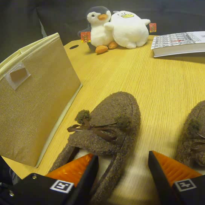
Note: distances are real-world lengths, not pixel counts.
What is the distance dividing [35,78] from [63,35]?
0.865m

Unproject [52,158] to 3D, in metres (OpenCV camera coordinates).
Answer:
(-0.106, 0.125, 0.212)

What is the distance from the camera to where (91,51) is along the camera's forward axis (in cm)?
50.1

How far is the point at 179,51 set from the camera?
282 millimetres

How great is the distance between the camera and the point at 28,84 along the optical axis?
0.580 feet

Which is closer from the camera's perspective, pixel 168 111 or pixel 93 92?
pixel 168 111

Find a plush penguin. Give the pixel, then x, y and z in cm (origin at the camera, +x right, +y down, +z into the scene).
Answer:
[99, 27], at (-2.4, -32.4, 38.7)

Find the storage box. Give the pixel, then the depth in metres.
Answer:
(26, 101), 0.179 metres

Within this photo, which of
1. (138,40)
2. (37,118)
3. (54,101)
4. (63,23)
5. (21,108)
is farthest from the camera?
(63,23)

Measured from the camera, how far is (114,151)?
0.131m

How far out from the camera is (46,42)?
0.187 m

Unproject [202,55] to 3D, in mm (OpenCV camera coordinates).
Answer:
(331, -195, 293)

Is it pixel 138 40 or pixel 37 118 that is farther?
pixel 138 40

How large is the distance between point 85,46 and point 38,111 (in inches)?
20.35

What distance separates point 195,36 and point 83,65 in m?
0.413

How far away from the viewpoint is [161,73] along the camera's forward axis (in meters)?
0.290

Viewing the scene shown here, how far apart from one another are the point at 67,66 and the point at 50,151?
0.211m

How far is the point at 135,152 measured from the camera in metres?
0.180

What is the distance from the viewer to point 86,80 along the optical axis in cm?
35.8

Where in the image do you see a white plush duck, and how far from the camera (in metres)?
(128, 29), 0.360 metres
